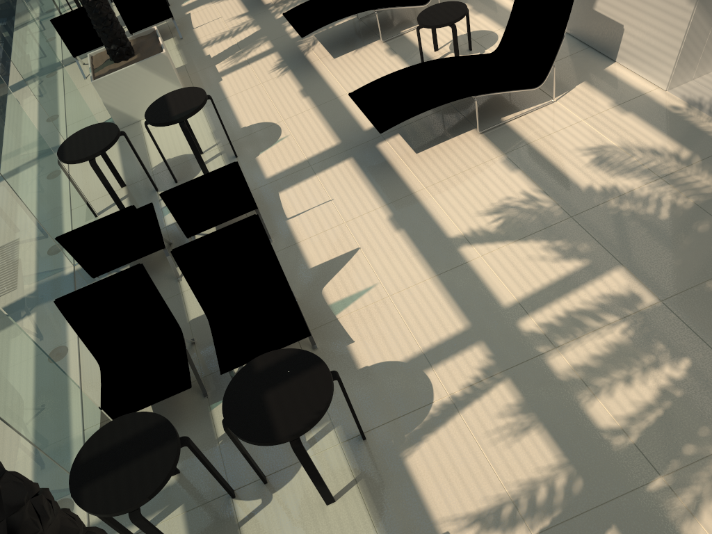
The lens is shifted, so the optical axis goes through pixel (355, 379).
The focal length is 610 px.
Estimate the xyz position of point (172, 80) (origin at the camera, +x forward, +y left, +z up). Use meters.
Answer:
(7.79, 2.36, 3.85)

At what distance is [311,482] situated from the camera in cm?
404

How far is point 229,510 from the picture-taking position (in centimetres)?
406

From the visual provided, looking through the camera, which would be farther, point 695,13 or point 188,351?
point 695,13

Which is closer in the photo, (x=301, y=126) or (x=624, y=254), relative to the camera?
(x=624, y=254)

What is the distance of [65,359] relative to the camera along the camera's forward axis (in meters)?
5.07

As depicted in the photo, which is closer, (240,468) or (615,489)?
(615,489)

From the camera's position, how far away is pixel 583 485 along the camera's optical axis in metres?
3.59

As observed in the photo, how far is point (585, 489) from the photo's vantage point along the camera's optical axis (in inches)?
141

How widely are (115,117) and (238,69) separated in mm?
1784

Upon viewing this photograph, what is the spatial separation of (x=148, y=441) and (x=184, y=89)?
4510 mm

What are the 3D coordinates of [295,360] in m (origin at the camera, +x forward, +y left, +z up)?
(3.68, 0.37, 0.12)

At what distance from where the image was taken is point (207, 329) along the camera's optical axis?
5200 mm

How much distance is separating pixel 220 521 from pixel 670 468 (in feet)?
9.21

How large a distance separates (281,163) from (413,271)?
243 cm

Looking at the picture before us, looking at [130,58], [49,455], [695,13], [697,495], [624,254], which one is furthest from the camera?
[130,58]

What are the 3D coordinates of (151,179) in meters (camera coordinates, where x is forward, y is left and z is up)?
(6.72, 2.26, 2.23)

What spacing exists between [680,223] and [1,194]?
5.61 meters

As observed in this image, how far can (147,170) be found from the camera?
7.14 m

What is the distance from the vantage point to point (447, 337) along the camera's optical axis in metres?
4.52

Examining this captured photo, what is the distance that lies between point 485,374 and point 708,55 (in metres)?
4.00

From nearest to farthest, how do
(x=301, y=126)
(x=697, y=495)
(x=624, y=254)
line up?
(x=697, y=495) < (x=624, y=254) < (x=301, y=126)

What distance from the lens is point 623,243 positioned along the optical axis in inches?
184
